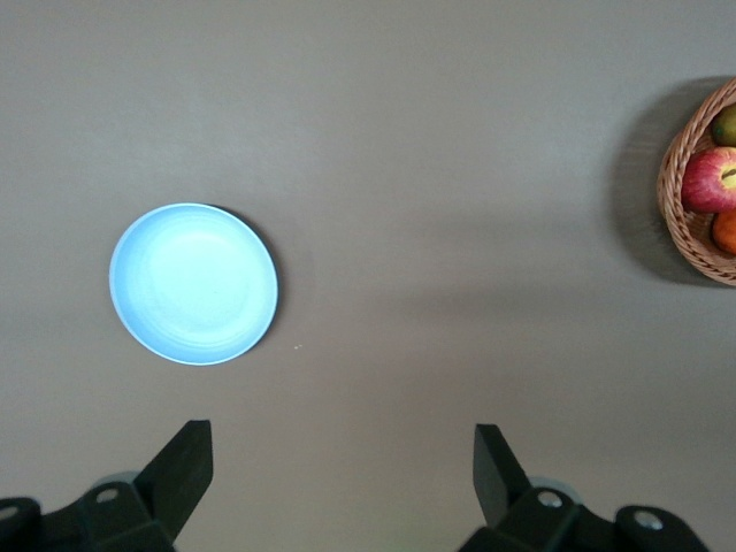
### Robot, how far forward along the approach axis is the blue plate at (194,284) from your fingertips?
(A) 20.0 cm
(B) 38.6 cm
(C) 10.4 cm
B

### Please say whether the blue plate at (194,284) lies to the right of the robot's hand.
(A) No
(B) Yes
A

